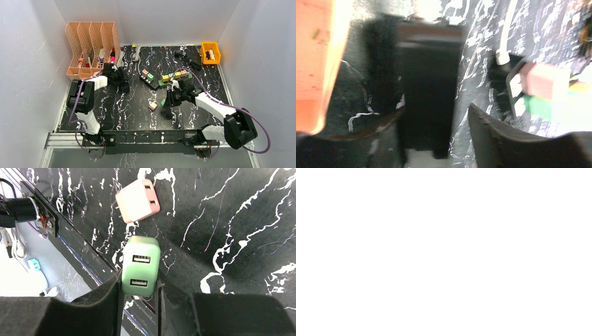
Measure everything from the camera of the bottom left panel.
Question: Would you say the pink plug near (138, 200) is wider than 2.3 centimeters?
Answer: yes

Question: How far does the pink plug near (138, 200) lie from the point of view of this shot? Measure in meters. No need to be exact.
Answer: roughly 0.18 meters

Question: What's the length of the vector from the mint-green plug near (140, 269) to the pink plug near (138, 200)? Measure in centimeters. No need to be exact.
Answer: roughly 10 centimeters

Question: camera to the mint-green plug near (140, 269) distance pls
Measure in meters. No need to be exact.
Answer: roughly 0.11 meters

